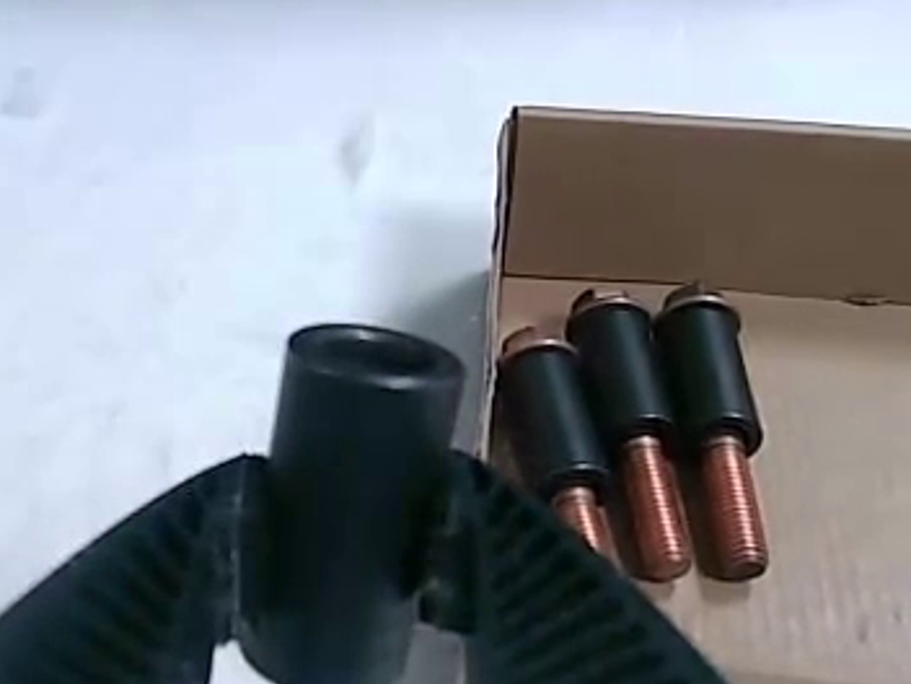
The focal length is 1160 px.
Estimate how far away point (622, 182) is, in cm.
28.0
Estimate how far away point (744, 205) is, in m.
0.280
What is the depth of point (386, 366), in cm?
12.5
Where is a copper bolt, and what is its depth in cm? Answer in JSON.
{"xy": [725, 467], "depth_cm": 23.9}
